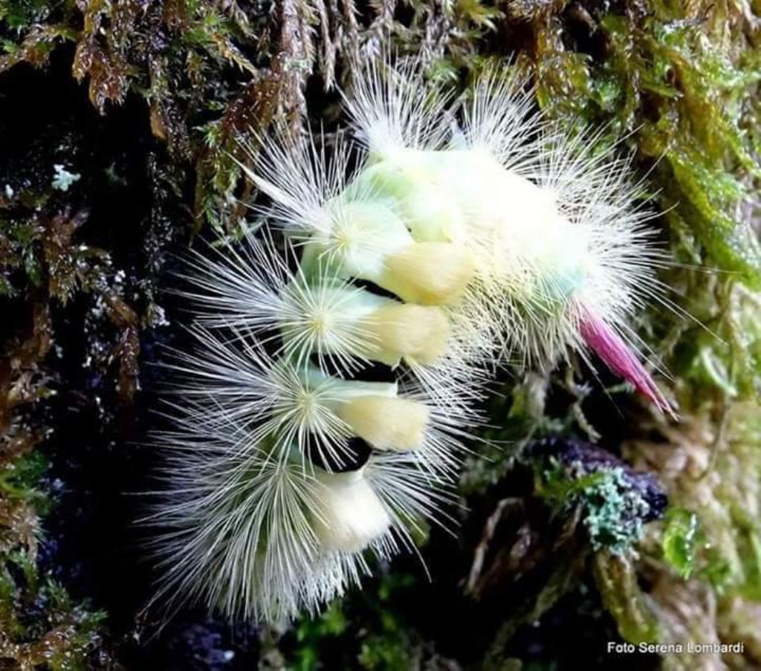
**Question:** distance camera the caterpillar near <395, 302>
Use centimeters.
**Answer:** ~7.4 cm

